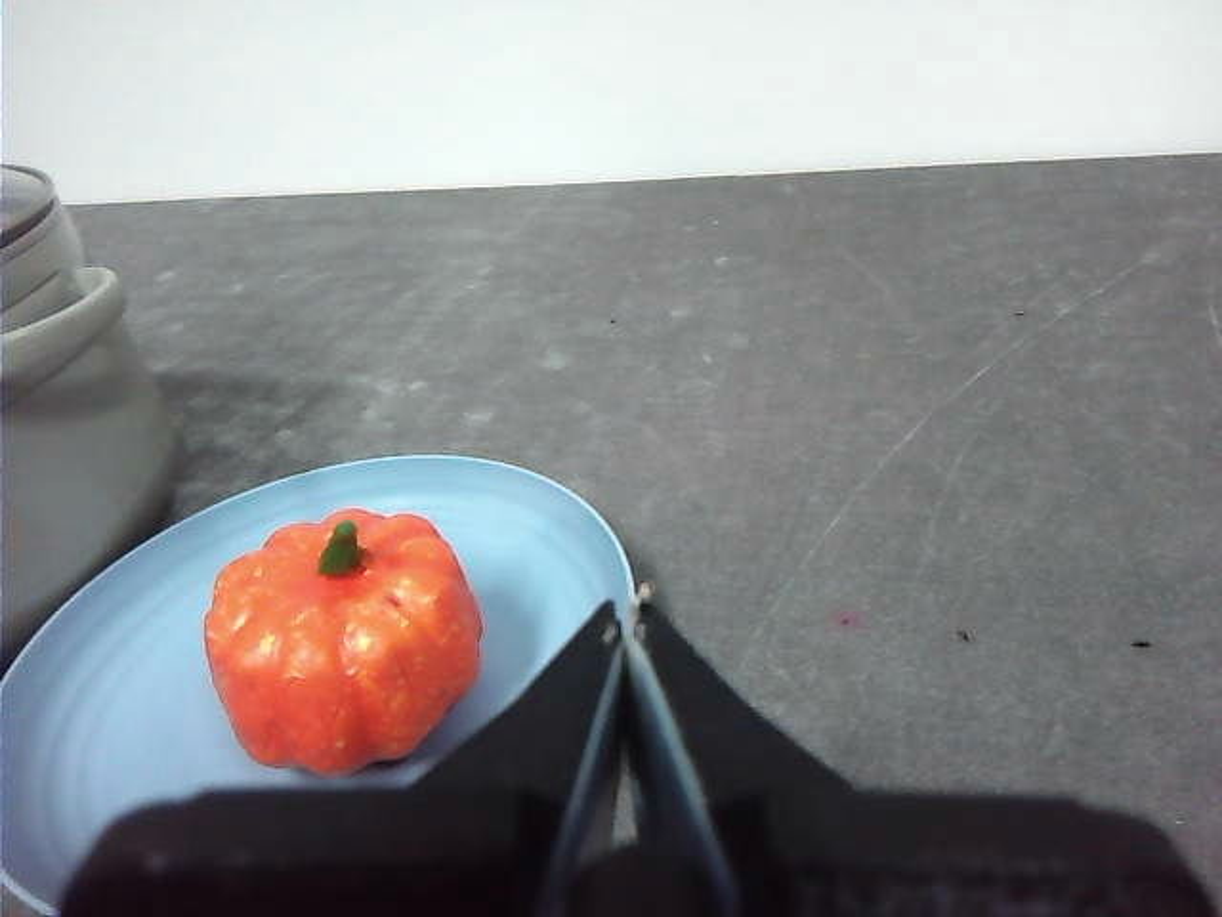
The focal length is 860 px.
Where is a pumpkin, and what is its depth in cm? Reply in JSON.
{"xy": [346, 640], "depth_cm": 23.0}
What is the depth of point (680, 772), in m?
0.083
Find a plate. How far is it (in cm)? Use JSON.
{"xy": [115, 688], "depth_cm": 29.1}
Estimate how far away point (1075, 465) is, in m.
0.346
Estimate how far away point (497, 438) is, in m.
0.412
